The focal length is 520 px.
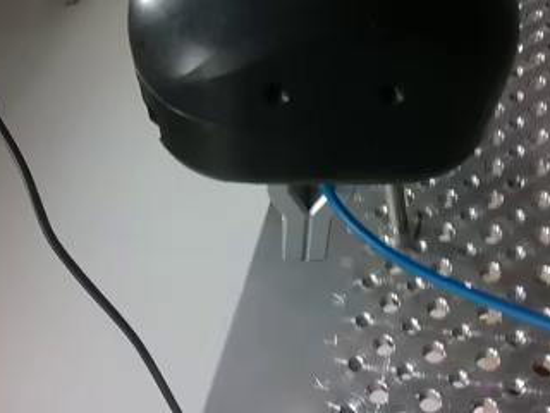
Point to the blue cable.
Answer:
[444, 283]

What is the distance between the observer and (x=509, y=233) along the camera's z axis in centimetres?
23.7

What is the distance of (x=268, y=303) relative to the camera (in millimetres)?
249

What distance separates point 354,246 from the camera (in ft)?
0.84

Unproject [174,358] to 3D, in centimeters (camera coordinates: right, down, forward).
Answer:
(-4.8, 7.3, 24.7)

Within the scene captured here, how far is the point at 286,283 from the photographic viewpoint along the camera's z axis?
253 millimetres

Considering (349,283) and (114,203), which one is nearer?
(349,283)

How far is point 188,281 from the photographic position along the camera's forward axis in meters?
0.27

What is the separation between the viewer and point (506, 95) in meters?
0.29

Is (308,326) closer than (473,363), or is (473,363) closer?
(473,363)

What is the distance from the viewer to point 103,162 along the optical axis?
35.6 cm

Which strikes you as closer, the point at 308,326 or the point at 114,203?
the point at 308,326

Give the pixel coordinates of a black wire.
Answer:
[69,258]

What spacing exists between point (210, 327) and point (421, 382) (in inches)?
3.99

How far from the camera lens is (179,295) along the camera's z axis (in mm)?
270

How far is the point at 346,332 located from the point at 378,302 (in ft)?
0.07

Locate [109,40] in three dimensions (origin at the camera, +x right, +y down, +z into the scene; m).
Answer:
(-0.145, -0.145, 0.461)

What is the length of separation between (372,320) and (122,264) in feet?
0.48

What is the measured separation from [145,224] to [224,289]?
0.244 feet

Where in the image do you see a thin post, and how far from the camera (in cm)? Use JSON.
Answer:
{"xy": [397, 210], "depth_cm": 23.9}
